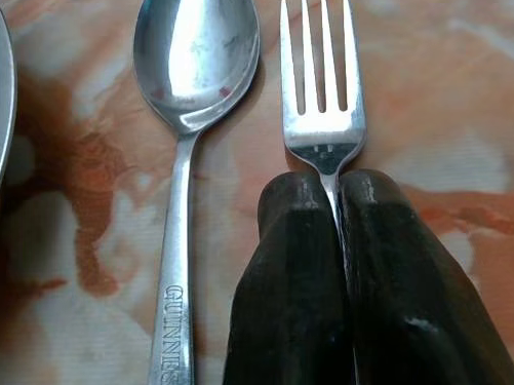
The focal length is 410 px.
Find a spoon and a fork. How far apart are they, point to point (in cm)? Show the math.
Spoon: pixel (197, 35), depth ≈ 12.3 cm
Fork: pixel (326, 138), depth ≈ 12.4 cm
Difference in the image plane ≈ 4.9 cm
Depth difference = 12.4 - 12.3 = 0.1 cm
Straight-line distance = √(difference in the image plane² + depth difference²) = √(4.9² + 0.1²) = 4.9 cm
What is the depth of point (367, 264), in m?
0.067
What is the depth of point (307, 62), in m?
0.141
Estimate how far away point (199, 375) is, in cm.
9.7
